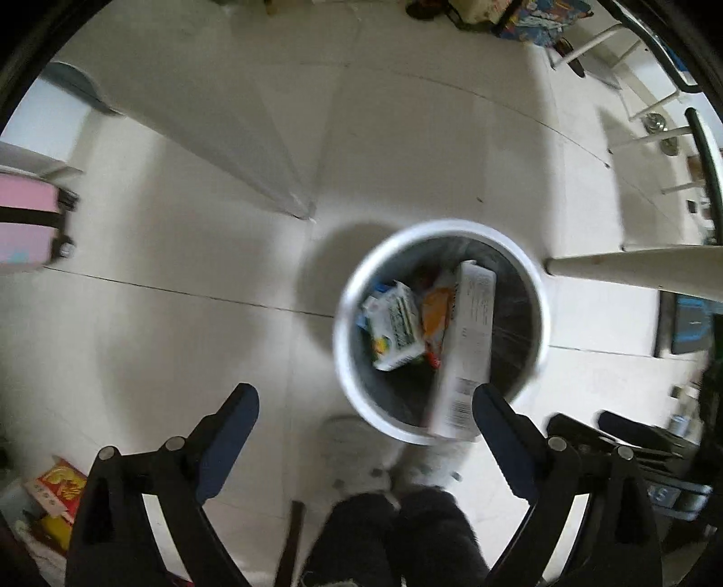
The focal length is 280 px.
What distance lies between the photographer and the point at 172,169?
1.510ft

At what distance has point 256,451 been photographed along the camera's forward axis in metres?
0.544

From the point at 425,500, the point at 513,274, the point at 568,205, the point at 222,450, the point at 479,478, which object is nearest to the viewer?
the point at 222,450

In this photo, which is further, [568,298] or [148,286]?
[568,298]

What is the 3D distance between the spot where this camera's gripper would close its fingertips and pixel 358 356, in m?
0.183

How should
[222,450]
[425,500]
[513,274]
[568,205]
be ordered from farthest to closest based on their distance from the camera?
[568,205] → [425,500] → [513,274] → [222,450]

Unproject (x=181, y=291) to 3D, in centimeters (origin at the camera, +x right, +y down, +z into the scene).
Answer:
(-38.2, -3.2, 49.2)

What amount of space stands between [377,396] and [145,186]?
67.5 centimetres

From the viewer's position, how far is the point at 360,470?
50.2 centimetres

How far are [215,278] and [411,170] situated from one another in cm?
44.7

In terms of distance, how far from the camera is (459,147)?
49.9 centimetres

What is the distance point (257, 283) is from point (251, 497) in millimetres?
560

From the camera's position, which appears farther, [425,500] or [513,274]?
[425,500]

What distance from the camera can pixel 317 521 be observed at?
58.0 cm

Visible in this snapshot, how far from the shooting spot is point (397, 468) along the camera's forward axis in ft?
1.772

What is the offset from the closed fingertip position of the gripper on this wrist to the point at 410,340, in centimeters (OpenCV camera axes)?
(5.6, 0.5, 19.1)

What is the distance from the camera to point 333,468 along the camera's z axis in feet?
1.636

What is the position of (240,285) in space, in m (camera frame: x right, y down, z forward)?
(-0.238, -0.040, 0.501)

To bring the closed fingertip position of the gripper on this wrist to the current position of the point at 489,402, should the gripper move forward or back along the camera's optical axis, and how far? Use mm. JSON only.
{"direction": "back", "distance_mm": 32}

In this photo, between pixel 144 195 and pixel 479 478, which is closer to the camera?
pixel 144 195

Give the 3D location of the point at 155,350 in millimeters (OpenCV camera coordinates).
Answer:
(-477, 102, 501)

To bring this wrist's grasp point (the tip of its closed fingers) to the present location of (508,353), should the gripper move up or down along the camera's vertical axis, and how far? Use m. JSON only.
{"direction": "down", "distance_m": 0.026}

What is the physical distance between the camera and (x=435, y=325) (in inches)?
12.44

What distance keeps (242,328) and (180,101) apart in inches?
18.49

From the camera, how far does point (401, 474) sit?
0.531 meters

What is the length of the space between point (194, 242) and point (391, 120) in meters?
0.479

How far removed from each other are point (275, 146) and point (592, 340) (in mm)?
839
